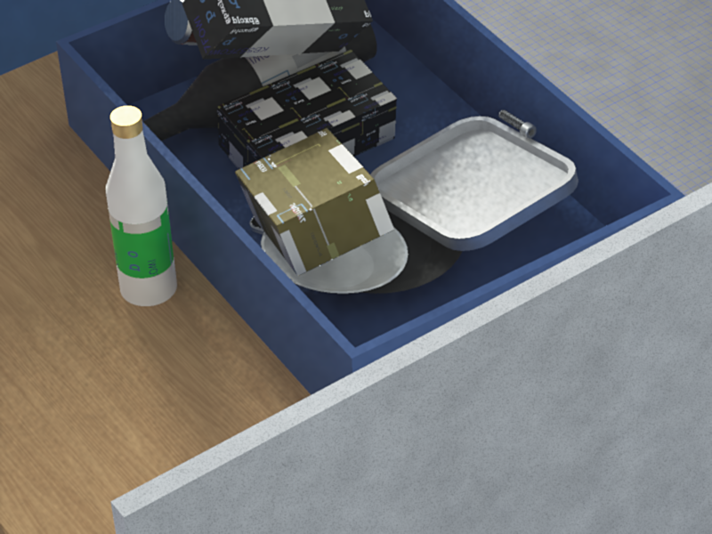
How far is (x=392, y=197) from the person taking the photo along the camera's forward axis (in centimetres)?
238.7

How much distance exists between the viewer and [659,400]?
212.8cm

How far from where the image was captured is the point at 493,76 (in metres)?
2.50

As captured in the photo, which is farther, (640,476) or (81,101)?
(81,101)

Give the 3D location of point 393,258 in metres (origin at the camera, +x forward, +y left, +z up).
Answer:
(2.343, -0.039, 0.009)

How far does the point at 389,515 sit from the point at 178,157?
0.70 metres

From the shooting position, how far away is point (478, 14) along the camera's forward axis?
3.98 metres

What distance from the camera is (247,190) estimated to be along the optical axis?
7.581 feet

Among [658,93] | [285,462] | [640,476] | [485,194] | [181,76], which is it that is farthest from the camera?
[658,93]

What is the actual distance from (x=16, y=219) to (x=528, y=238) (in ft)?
1.82

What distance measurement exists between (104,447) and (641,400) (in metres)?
0.53

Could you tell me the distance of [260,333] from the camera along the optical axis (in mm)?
2312

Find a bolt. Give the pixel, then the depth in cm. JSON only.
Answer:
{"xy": [519, 124], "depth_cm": 241.8}

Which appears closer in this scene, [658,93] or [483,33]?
[483,33]

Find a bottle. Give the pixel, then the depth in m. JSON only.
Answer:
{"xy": [139, 216], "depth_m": 2.275}

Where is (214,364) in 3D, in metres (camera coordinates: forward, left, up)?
(2.294, 0.143, -0.099)

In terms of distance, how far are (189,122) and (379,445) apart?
722 millimetres

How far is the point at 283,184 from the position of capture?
7.490 ft

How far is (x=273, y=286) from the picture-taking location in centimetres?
222.5
